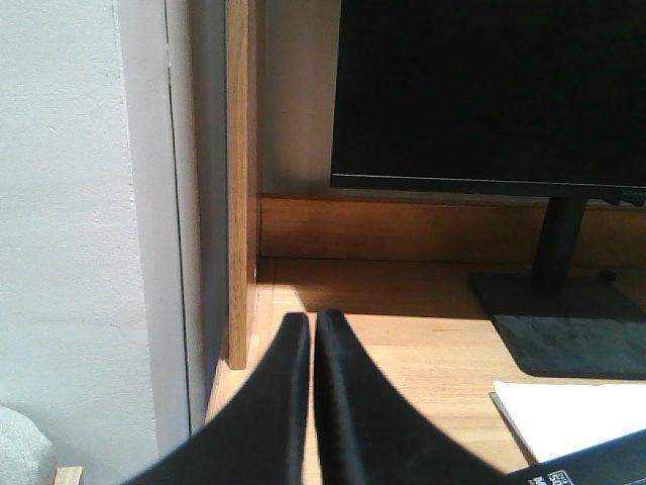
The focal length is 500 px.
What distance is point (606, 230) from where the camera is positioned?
25.16 inches

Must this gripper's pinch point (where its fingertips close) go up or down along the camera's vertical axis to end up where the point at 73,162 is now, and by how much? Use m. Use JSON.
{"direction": "up", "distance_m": 0.072}

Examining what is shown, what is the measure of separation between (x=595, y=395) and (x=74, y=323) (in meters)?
0.432

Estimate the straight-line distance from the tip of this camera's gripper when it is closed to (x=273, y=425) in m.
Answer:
0.049

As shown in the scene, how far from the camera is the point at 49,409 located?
435 mm

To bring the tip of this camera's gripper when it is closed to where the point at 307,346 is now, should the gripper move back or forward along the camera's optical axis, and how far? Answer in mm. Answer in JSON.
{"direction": "back", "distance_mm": 22}

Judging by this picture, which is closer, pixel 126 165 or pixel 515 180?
pixel 126 165

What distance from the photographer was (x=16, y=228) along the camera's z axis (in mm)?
372

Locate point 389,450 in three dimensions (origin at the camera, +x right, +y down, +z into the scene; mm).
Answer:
(11, 30, 66)

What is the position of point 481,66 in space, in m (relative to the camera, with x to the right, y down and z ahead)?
(0.138, -0.124, 0.400)

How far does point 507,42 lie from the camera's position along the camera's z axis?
0.394 m

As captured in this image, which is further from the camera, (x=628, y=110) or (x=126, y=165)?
(x=628, y=110)

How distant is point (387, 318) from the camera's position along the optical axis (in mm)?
530

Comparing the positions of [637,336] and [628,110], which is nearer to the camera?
[628,110]

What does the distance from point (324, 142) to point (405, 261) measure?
0.607 ft

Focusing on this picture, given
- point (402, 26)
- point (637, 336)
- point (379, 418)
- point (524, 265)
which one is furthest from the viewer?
point (524, 265)

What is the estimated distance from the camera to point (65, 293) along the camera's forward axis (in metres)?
0.394

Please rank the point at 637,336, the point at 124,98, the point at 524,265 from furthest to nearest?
the point at 524,265
the point at 637,336
the point at 124,98

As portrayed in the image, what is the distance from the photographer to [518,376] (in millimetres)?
453

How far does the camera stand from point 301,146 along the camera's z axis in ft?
2.061

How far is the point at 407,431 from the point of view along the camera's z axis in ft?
0.232

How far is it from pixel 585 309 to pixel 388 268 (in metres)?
0.221

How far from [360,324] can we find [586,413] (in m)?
0.209

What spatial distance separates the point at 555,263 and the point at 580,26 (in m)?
0.272

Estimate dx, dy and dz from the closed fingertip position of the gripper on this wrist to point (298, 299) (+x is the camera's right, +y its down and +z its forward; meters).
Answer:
(-0.011, 0.056, 0.438)

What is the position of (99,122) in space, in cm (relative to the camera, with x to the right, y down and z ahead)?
(-14.2, -6.8, 34.6)

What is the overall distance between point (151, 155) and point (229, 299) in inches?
5.24
